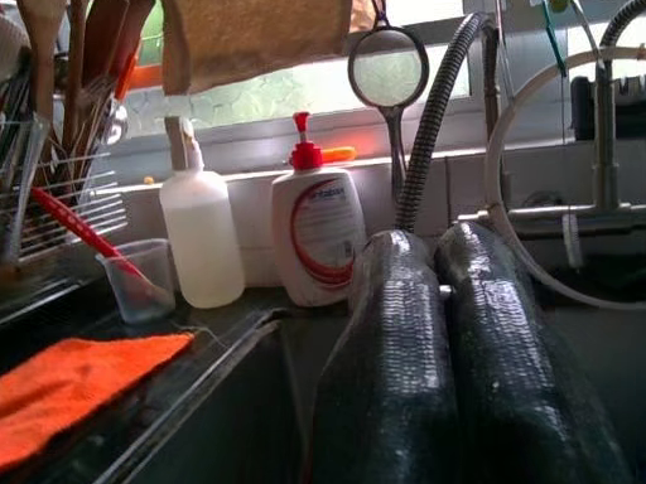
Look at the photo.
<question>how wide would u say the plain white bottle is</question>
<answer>2.7 inches.</answer>
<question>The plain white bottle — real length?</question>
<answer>8.0 inches.</answer>
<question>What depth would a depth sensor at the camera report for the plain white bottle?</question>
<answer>20.7 inches.</answer>
